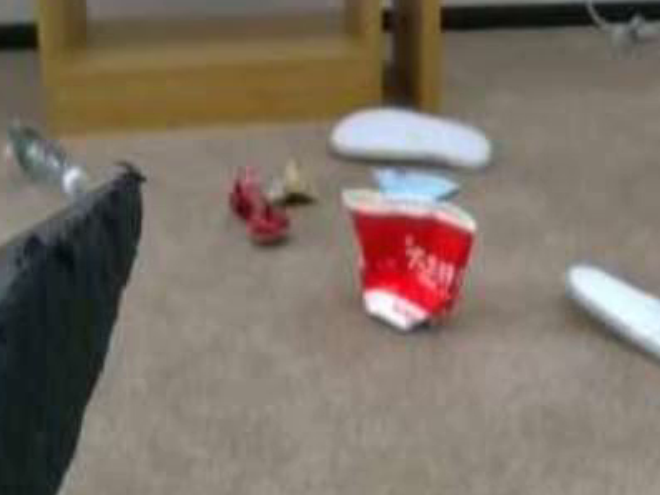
distant one of the bowl @ (411,251), the spot at (285,161):
spot at (285,161)
farther one between the spot at (145,135) and the spot at (476,407):
spot at (145,135)
the spot at (657,245) depth estimate (cm):
102
